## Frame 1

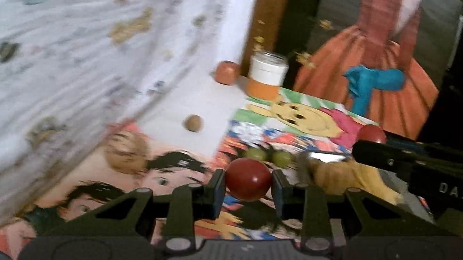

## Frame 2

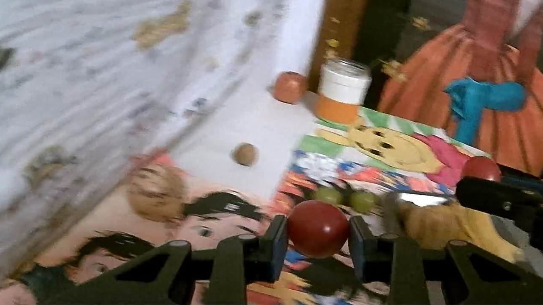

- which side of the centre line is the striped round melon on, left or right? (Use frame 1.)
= left
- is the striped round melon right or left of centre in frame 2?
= left
